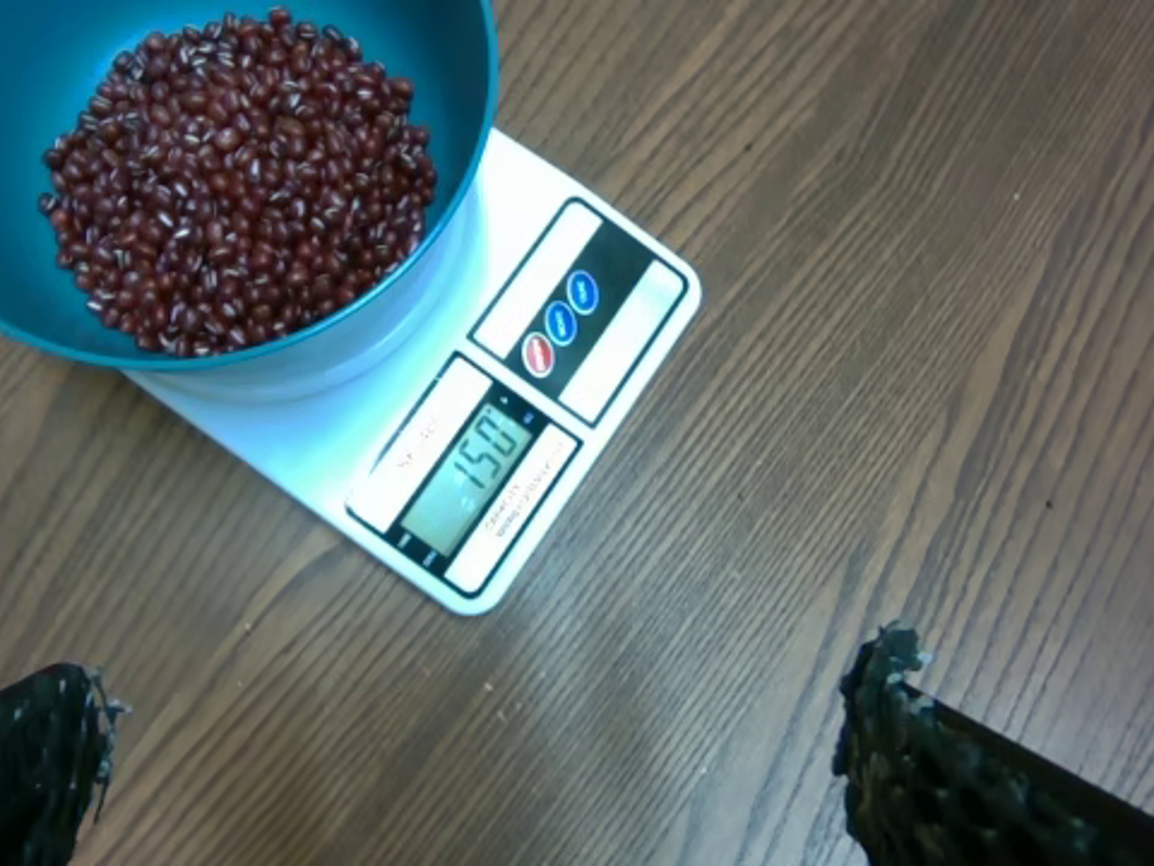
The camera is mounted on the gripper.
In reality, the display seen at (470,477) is 0.021 meters wide.
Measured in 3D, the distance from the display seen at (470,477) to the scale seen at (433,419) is 0.023 meters.
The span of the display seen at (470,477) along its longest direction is 0.051 meters.
